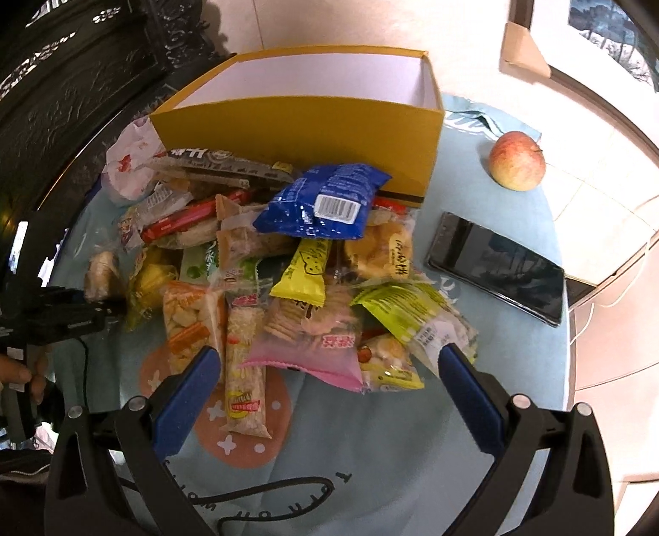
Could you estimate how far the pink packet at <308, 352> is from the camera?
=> 16.5 cm.
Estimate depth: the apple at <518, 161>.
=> 22.8 cm.
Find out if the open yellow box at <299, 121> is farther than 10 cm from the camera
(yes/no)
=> Yes.
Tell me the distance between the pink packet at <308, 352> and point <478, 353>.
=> 14.3 cm.
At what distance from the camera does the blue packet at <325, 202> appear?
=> 17.8 cm.
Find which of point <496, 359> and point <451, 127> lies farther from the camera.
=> Point <451, 127>.
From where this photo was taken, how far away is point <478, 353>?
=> 18.8 cm.
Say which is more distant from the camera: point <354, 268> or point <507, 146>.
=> Point <507, 146>.
